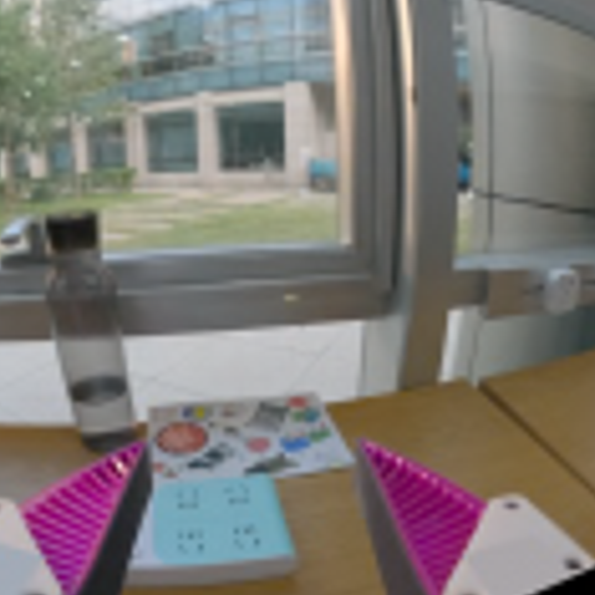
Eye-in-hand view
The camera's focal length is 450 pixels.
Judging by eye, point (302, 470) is forty-two centimetres from the camera.
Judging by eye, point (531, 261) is sixty-six centimetres from the camera.
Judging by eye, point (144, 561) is twenty-seven centimetres from the camera.
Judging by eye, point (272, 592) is twenty-eight centimetres from the camera.
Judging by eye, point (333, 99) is fifty-three centimetres from the camera.
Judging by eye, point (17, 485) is thirty-six centimetres from the camera.
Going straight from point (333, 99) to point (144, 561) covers fifty-four centimetres.
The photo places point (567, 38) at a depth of fifty-five centimetres.
